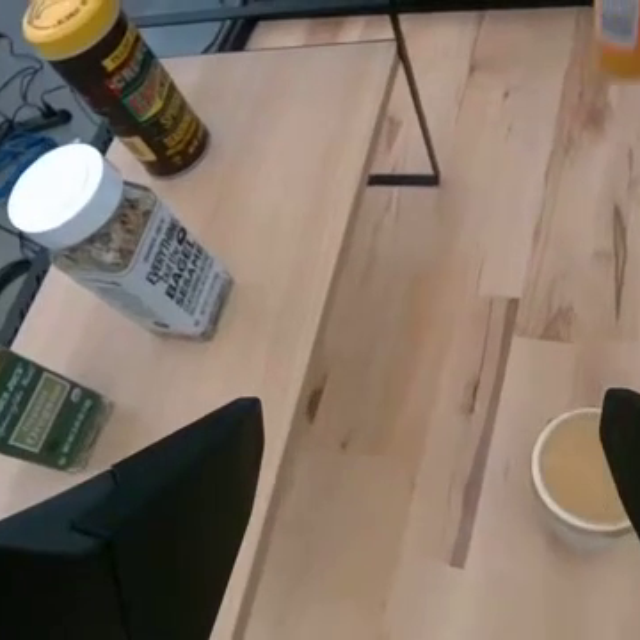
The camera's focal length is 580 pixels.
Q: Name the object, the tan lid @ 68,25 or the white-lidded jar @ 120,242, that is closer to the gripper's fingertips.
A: white-lidded jar
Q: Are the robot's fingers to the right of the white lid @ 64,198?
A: yes
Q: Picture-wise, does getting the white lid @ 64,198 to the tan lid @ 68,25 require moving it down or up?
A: up
